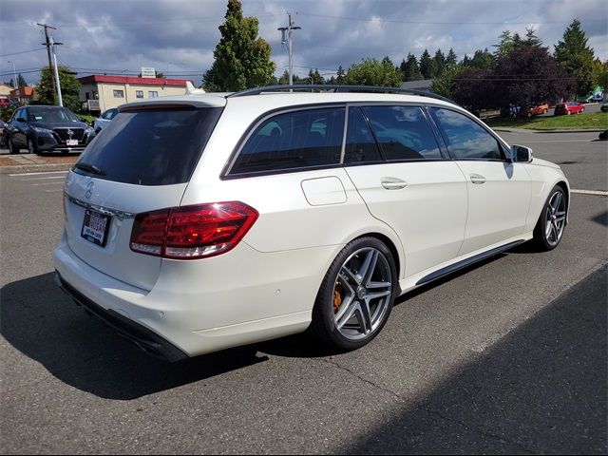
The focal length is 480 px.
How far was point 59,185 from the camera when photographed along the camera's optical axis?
10.5m

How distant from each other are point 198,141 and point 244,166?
0.95 feet

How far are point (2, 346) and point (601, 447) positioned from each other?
3.64 meters

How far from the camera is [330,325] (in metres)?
3.00

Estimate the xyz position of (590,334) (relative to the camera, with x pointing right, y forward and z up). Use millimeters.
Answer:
(2016, 3391, -752)

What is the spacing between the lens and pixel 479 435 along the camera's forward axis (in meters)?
2.38

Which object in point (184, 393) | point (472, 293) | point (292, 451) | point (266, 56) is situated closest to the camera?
point (292, 451)

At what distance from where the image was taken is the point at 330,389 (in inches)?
110

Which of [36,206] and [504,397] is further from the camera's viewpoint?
[36,206]

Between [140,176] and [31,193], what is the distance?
8.09 metres

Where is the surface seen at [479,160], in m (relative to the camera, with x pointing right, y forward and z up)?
(1.56, 4.29, 0.60)

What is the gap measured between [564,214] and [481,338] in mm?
2967

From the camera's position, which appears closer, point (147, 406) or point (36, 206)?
point (147, 406)

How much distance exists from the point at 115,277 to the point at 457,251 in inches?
106

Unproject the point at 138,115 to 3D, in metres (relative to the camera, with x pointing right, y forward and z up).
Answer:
(-1.09, 3.18, 0.74)

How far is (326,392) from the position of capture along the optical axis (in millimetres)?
2773

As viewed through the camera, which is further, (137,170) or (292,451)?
(137,170)

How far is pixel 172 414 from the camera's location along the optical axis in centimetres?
257

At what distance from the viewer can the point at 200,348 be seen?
257 centimetres

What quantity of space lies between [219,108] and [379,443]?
1978 mm

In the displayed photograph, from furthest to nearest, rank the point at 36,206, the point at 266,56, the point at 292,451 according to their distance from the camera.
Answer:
the point at 266,56
the point at 36,206
the point at 292,451

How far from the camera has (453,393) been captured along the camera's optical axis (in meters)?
2.73

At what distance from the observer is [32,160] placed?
14242 millimetres
